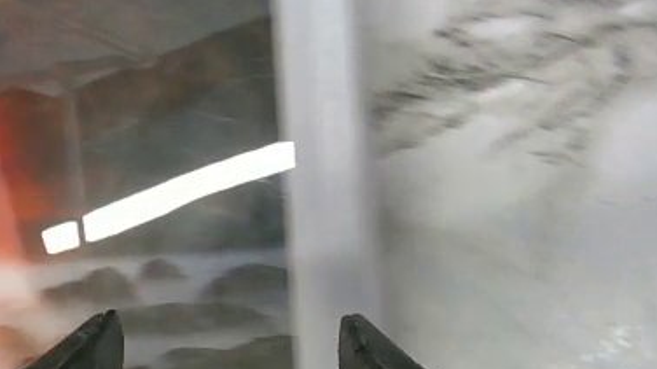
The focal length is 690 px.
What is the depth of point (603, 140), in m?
0.190
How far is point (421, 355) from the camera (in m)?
0.215
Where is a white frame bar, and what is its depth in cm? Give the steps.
Pixel: (332, 238)
Opposite edges: (288, 239), (375, 234)
Size in the image = √((375 − 288)² + (239 − 234)²) = 87 px
True size ≈ 2.8 cm
Distance = focal length × true size / size in the image = 690 × 2.8 / 87 = 22.2 cm
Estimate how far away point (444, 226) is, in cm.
20.7
